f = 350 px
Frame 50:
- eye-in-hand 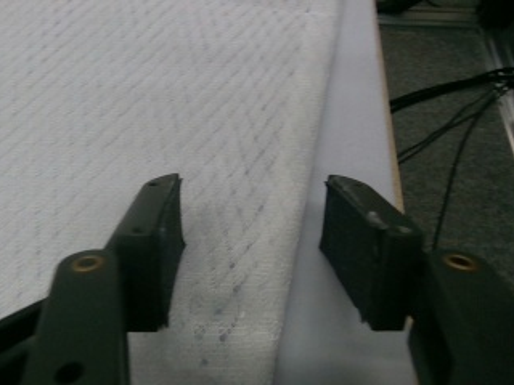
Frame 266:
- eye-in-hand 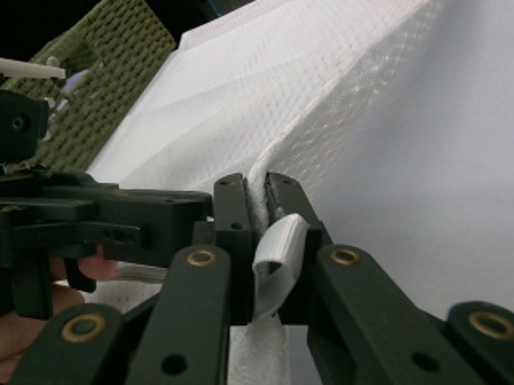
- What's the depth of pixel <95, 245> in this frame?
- Looks like 127 millimeters.
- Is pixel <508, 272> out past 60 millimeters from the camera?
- yes
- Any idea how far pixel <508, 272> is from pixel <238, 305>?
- About 98 millimeters apart.
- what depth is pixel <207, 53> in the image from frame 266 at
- Around 443 millimeters.
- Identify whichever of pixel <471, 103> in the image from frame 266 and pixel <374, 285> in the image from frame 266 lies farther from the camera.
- The farther one is pixel <471, 103> in the image from frame 266.
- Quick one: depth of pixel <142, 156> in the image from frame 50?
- Maybe 118 millimeters.
